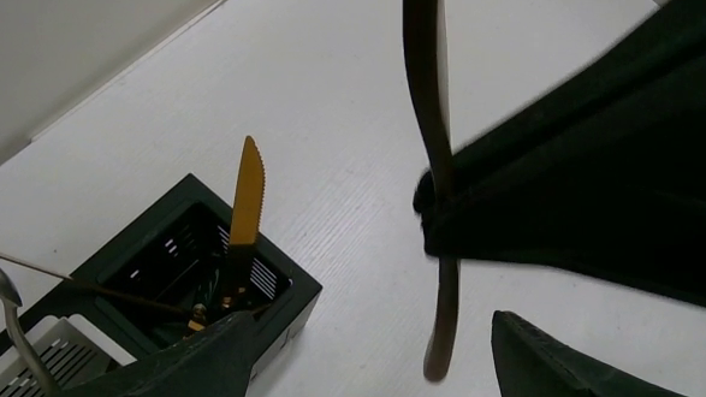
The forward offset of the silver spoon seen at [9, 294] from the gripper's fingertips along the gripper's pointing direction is 3.7 centimeters.
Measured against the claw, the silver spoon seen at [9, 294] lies left.
